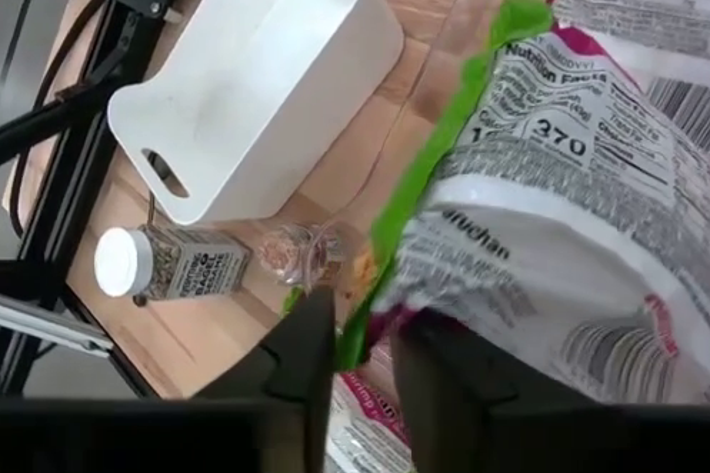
Prompt: Where should a robot be, left or right of the spice shaker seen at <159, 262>, to push it away from the side edge of the picture it's nearest?
Response: Left.

Prompt: Relative to the spice shaker, is a rightward gripper move in the camera view a move toward or away from it?
Response: Away from.

Prompt: Would the packet seen at <680, 20> need a longer hook than the spice shaker to pull it in to the camera?
Response: No.

